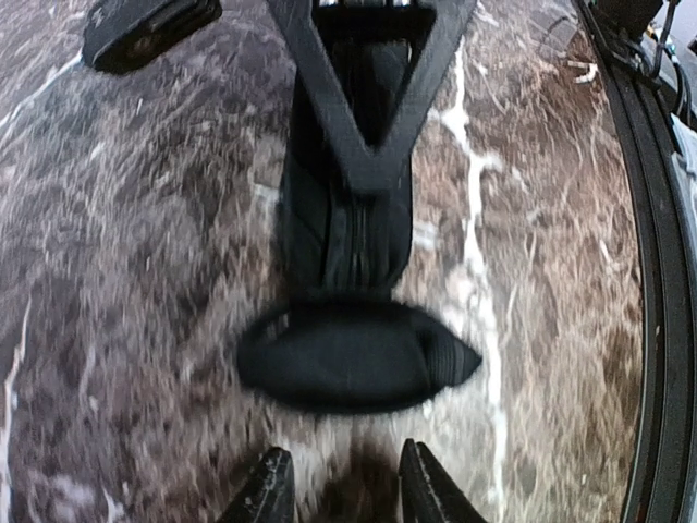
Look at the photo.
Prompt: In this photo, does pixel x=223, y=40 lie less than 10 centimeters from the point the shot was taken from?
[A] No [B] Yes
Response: A

